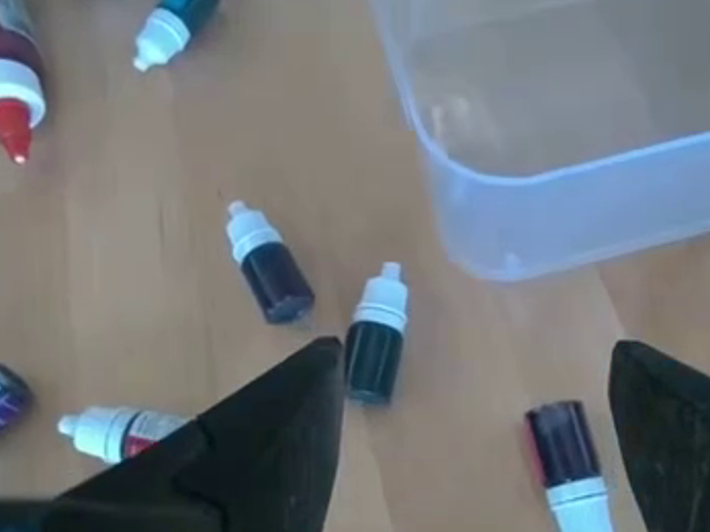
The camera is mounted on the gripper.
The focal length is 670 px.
depth to the spot at [1, 369]: 22.8cm.
sensor-to-spot at [379, 510] distance: 20.8cm.
camera-to-spot at [596, 226] distance: 20.3cm.
